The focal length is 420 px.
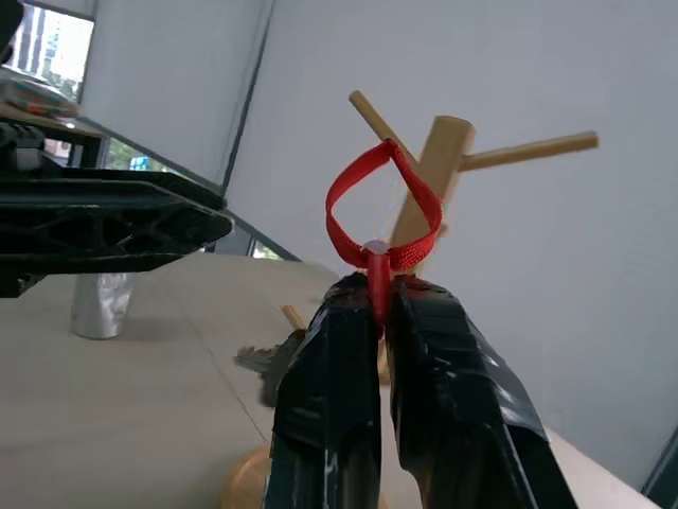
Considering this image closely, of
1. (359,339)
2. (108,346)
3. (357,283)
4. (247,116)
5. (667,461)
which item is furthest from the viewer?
(247,116)

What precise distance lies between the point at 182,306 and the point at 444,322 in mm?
508

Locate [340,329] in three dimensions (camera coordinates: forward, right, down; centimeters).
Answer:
(6.9, 0.1, 1.2)

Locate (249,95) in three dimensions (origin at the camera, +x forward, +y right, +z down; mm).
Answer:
(1247, -252, -475)

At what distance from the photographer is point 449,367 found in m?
0.062

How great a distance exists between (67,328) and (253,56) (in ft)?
3.478

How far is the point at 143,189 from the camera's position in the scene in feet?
0.370

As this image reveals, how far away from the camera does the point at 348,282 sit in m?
0.088

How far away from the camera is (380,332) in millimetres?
86

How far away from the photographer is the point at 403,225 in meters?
0.242

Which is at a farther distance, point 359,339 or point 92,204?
point 92,204

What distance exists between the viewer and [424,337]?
2.65 inches

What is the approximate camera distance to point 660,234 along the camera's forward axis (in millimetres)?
583

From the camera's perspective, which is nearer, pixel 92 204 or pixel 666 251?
pixel 92 204

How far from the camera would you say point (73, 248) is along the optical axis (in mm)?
107

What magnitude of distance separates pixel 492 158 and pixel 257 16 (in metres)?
1.240

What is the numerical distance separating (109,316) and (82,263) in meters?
0.338
